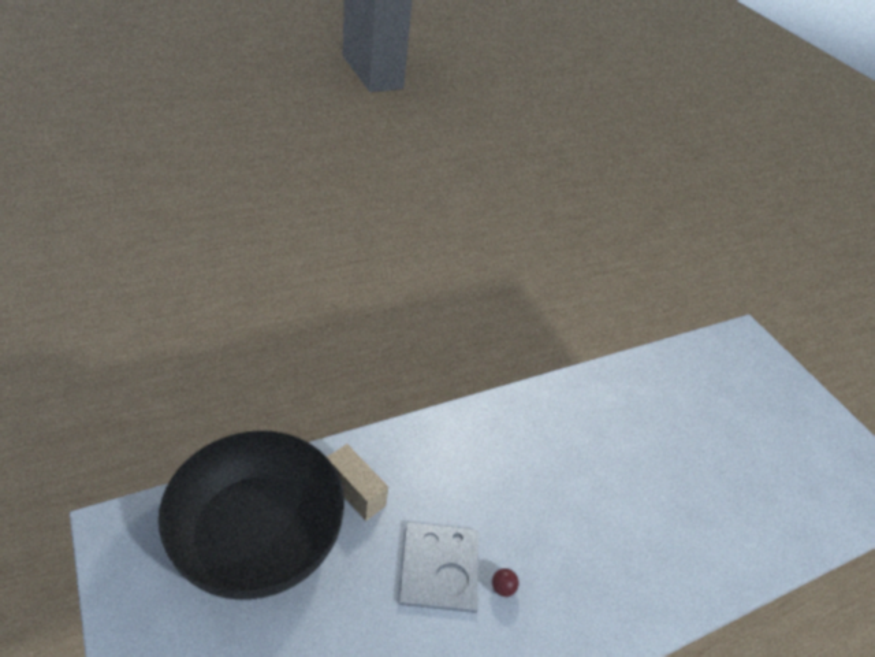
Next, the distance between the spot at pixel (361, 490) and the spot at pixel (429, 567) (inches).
Approximately 5.9 inches.
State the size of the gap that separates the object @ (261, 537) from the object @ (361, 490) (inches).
Approximately 0.3 inches.
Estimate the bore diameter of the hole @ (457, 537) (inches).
Approximately 0.7 inches.
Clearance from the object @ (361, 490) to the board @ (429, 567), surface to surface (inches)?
Approximately 1.8 inches.
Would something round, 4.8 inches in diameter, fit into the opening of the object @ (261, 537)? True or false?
True.
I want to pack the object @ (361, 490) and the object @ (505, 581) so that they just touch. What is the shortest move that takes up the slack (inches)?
Approximately 7.6 inches.
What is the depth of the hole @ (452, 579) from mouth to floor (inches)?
Approximately 0.2 inches.
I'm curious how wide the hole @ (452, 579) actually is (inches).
Approximately 2.0 inches.
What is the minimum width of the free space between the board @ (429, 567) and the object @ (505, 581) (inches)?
Approximately 0.8 inches.
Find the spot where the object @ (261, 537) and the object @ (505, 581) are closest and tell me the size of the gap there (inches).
Approximately 9.0 inches.
